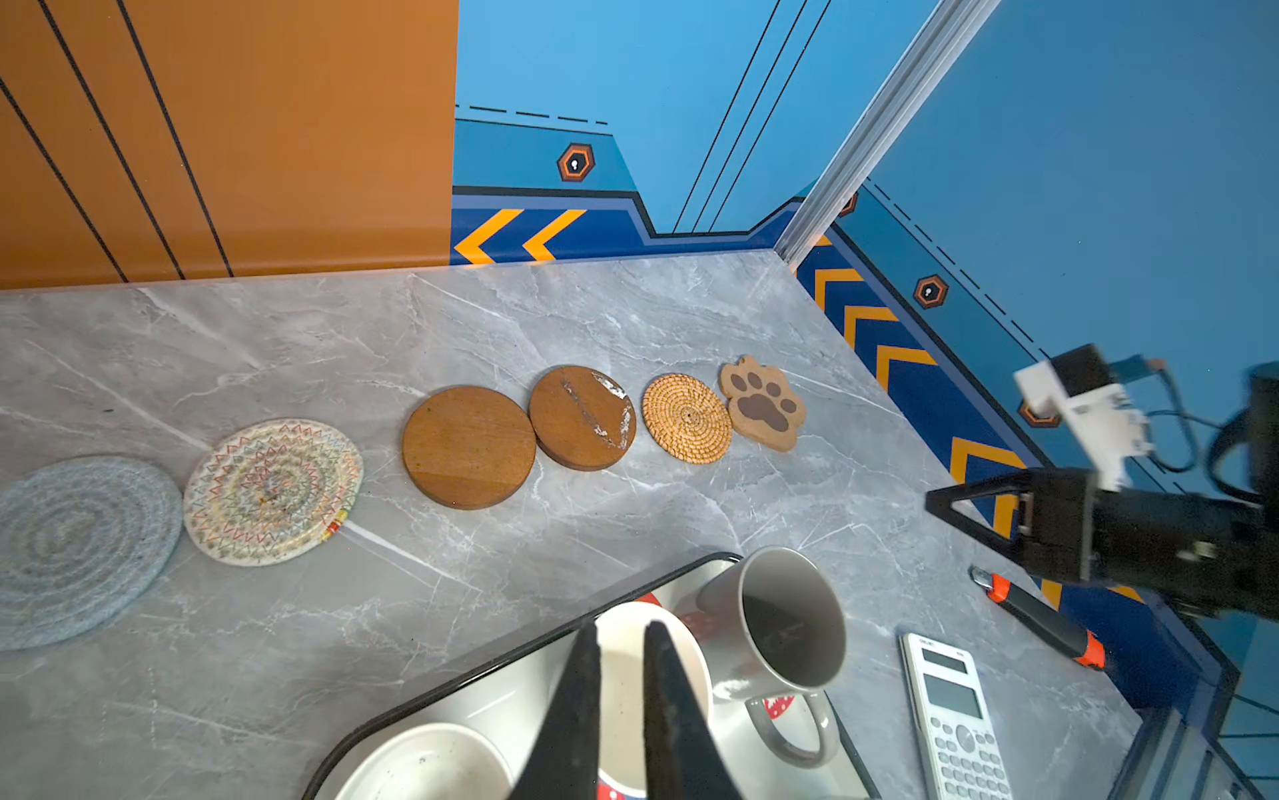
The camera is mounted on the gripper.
- From where the camera stands, is the grey-blue coaster or the cream woven round at 686,415 closer?
= grey-blue coaster
- Tell me the width of the cream woven round at 686,415 in the real world. Report lengths in mm.
= 107
- Please work out how wide the wooden disc at 468,431 is. Report lengths in mm.
= 106
- How far away from the viewer does the wooden disc at 468,431 sit? Report lengths in mm.
= 391
- Please determine how far apart the wooden disc at 468,431 and the cream woven round at 686,415 are. Report lengths in mm.
= 231
